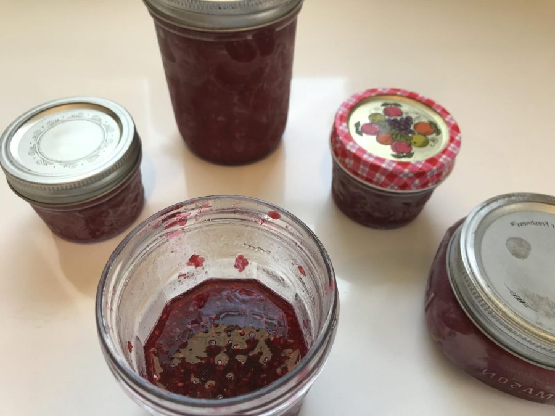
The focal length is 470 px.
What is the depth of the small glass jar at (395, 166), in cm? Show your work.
Endpoints: (395, 87), (395, 228)
Real size ≈ 7.8 cm
Size in the image = 228 - 87 = 141 px
Depth = focal length * real size / size in the image = 470 * 7.8 / 141 = 26.0 cm
